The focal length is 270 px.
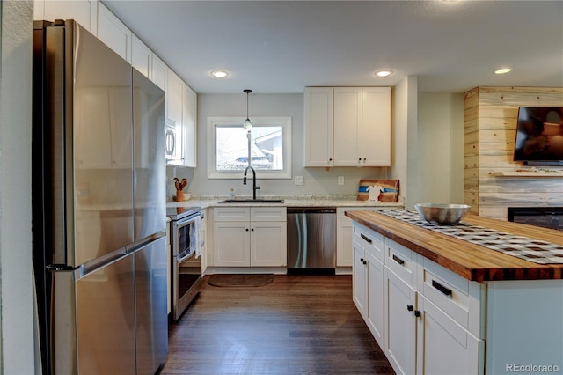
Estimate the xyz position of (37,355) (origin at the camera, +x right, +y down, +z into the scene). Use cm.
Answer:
(-79, 54, 87)

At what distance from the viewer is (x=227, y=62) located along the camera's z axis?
2707 millimetres

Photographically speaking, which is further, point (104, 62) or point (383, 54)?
point (383, 54)

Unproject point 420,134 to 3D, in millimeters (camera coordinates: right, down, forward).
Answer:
(1936, -744, 3760)

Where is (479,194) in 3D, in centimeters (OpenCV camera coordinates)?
(256, 9, 348)

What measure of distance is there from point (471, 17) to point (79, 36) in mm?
2444

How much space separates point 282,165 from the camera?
153 inches

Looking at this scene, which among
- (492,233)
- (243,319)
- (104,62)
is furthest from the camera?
(243,319)

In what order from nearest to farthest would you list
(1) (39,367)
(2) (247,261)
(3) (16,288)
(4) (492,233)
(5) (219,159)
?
(3) (16,288) < (1) (39,367) < (4) (492,233) < (2) (247,261) < (5) (219,159)

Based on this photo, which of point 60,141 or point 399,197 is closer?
point 60,141

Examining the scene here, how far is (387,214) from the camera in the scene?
2176 millimetres

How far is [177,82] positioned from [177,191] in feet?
4.37

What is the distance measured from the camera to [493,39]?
7.50 feet

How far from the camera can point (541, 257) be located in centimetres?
97

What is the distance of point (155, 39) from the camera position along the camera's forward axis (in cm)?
224

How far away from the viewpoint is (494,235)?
1351mm

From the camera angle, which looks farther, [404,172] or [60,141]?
[404,172]

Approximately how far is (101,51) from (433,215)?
191 centimetres

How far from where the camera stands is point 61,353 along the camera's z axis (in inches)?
38.6

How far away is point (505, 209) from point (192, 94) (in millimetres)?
4375

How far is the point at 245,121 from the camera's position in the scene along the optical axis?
3463mm

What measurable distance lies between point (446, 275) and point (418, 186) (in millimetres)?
3032

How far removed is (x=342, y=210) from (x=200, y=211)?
5.41ft
